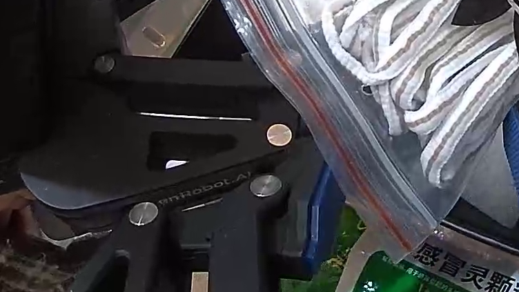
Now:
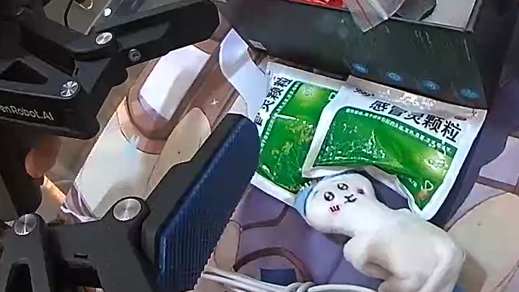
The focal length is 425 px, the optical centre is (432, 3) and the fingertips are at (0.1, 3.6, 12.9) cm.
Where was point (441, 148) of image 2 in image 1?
out of view
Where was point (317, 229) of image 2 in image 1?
out of view
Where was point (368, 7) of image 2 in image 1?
[405, 210]
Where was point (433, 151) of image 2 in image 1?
out of view
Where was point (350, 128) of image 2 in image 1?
[385, 288]
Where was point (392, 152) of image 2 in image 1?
out of view
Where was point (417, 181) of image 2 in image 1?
out of view
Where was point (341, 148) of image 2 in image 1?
out of view
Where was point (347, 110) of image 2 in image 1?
[384, 259]
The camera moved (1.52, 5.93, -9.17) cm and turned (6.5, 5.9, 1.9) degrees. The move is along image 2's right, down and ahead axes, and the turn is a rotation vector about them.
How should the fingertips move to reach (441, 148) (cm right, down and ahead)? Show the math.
Same point in image 1: out of view, so can't triangulate
Depth ≈ 20.6 cm
Right of the camera ≈ 0.4 cm
Down from the camera ≈ 7.4 cm
Offset = (right, down, depth) - fingertips = (0.4, 7.4, 20.6) - (0.1, 3.6, 12.9) = (0.3, 3.8, 7.7) cm
Between the fingers? no
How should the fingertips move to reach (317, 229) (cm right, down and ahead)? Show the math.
Same point in image 1: out of view, so can't triangulate
Depth ≈ 17.6 cm
Right of the camera ≈ -5.5 cm
Down from the camera ≈ 10.8 cm
Offset = (right, down, depth) - fingertips = (-5.5, 10.8, 17.6) - (0.1, 3.6, 12.9) = (-5.6, 7.2, 4.7) cm
Between the fingers? no
